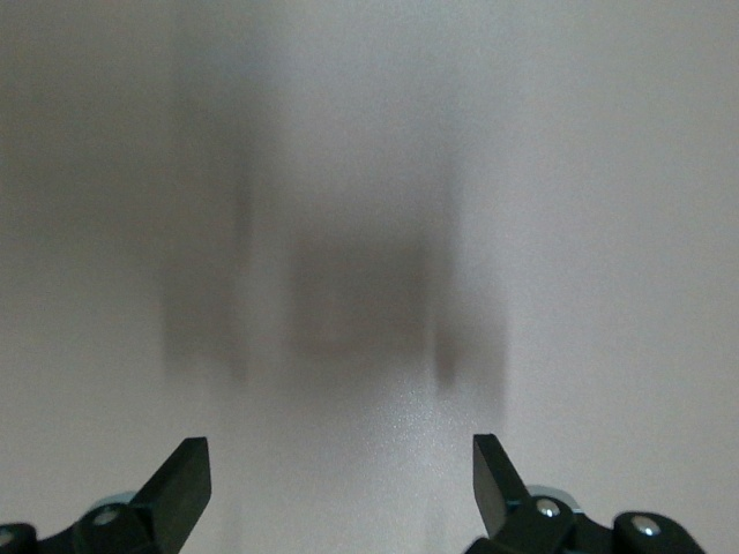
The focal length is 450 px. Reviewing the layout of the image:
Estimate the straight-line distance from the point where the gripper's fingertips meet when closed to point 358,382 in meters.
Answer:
0.035

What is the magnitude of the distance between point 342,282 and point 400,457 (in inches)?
3.15

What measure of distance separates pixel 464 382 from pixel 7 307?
0.663 ft

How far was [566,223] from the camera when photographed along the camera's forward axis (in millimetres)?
196

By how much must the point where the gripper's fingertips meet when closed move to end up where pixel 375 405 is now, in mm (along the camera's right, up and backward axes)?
(12, 5, -30)

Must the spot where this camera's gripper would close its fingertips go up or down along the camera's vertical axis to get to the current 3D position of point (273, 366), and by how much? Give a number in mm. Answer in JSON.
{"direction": "up", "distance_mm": 22}

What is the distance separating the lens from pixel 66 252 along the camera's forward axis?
7.58 inches

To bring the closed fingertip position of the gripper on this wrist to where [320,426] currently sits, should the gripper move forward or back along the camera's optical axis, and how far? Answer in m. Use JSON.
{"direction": "forward", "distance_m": 0.030}

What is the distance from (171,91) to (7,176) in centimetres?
8.1

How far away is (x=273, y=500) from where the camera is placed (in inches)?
7.69

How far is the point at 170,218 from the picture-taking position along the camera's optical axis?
0.193m

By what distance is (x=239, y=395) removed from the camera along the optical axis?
0.193 meters

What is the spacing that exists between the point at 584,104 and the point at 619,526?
6.60 inches

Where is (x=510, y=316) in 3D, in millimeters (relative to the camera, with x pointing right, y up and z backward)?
(61, -17, -196)

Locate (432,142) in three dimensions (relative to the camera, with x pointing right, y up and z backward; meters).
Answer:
(0.026, 0.059, -0.195)

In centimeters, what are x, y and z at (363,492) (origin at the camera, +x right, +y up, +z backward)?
(-0.4, -9.3, -19.4)

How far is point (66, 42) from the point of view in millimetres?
191

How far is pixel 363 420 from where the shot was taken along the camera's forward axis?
0.193 m

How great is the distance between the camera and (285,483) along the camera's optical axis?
19.4 cm

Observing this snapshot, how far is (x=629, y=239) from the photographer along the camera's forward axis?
0.639 feet

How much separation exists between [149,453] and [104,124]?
145 mm

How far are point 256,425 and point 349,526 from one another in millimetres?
60
